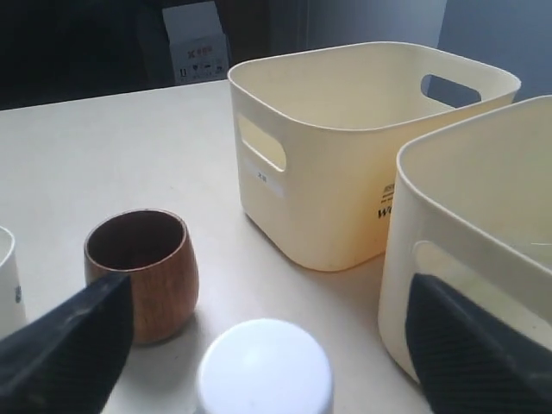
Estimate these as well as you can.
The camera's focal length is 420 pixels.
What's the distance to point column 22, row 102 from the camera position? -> roughly 0.731 m
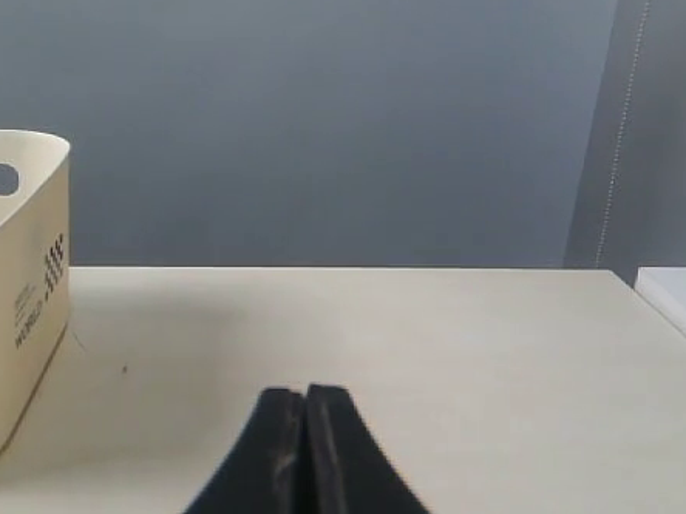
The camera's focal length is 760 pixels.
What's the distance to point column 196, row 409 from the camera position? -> roughly 0.505 m
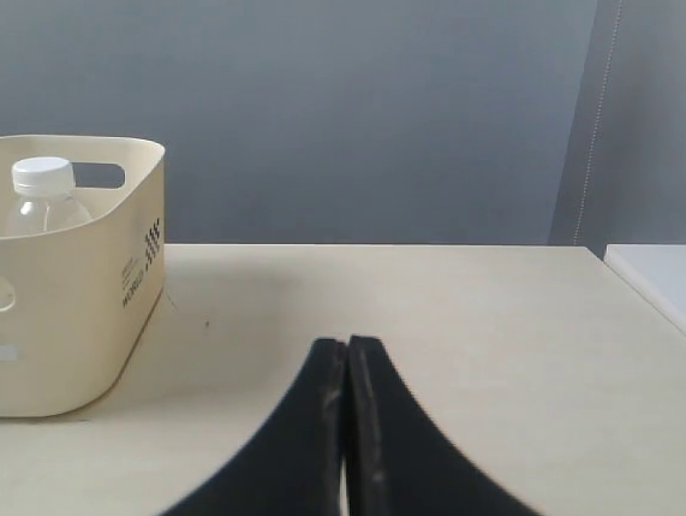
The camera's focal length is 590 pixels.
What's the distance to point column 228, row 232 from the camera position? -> roughly 1.030 m
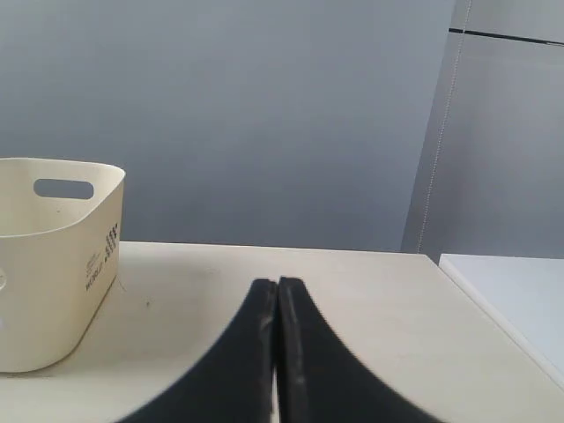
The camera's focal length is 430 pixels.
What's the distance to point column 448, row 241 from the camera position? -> roughly 1.219 m
